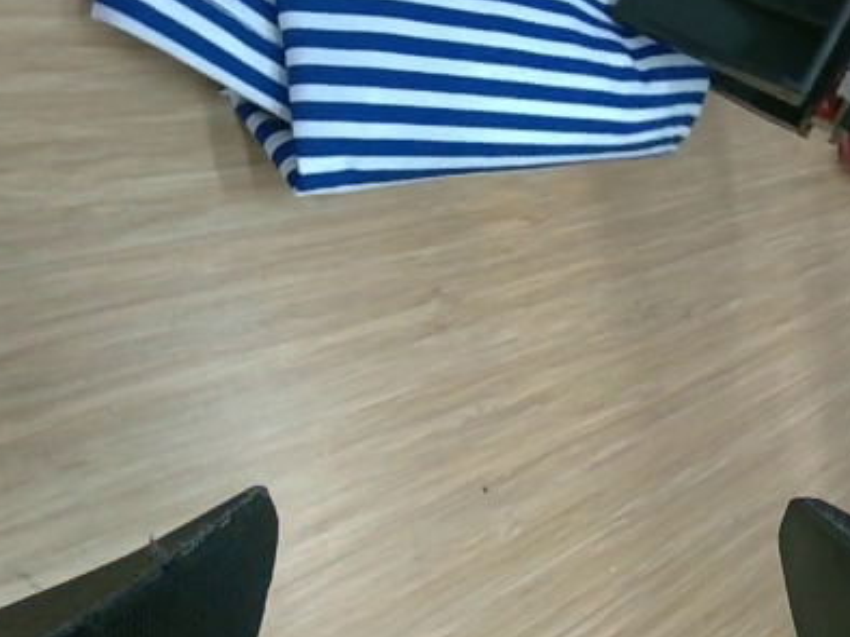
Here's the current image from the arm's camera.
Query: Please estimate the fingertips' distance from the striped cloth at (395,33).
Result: 16.5 centimeters
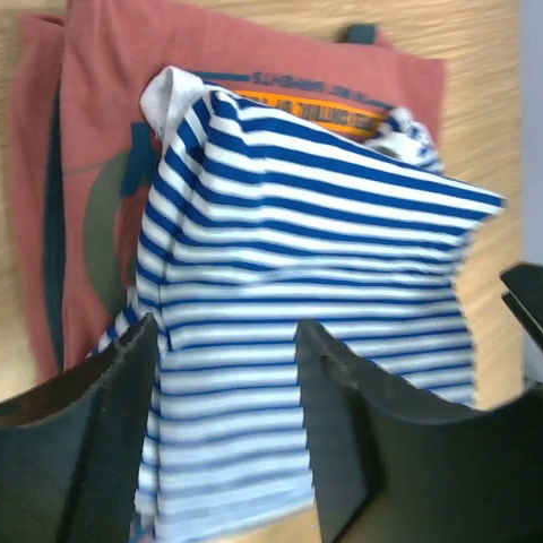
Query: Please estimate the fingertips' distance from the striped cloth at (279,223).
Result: 5.1 centimeters
